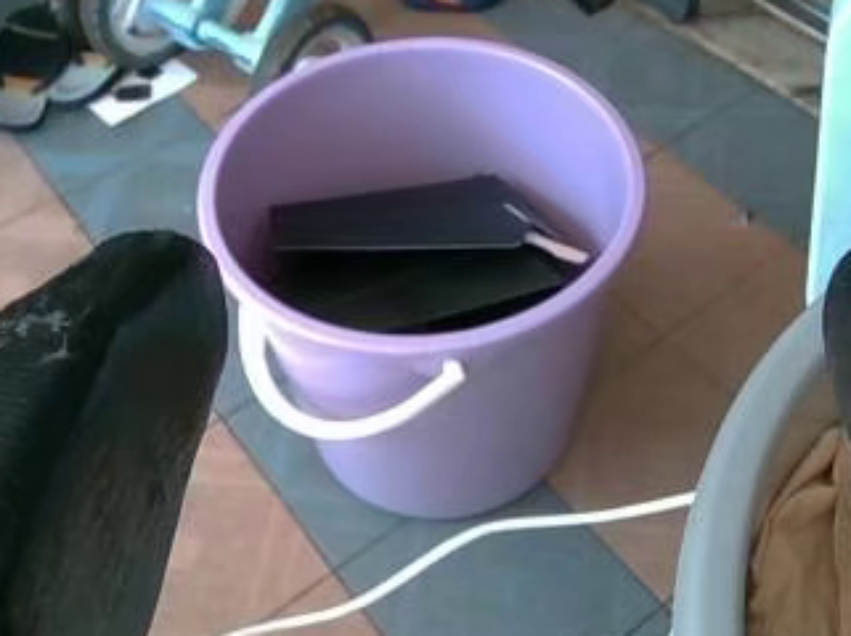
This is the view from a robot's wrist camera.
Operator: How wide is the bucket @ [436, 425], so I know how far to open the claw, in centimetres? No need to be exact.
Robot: For the bucket @ [436, 425], the width is 30 cm.
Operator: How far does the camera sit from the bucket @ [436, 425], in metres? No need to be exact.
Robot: The range from the camera to the bucket @ [436, 425] is 0.75 m.
